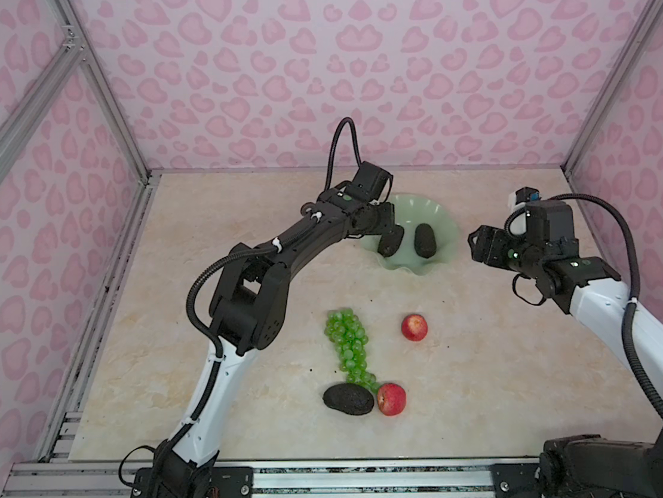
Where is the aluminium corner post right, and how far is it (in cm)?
(656, 4), 89.1 cm
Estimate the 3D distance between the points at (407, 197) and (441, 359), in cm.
38.0
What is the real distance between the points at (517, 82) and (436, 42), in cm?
23.3
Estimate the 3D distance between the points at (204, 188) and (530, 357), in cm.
87.6
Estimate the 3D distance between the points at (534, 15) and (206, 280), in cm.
86.6
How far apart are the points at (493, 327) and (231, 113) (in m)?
0.796
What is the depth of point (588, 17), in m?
0.942
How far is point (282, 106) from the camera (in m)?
1.116
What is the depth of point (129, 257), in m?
1.085
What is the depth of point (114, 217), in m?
1.149
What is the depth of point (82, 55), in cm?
94.1
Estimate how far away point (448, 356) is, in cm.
90.3
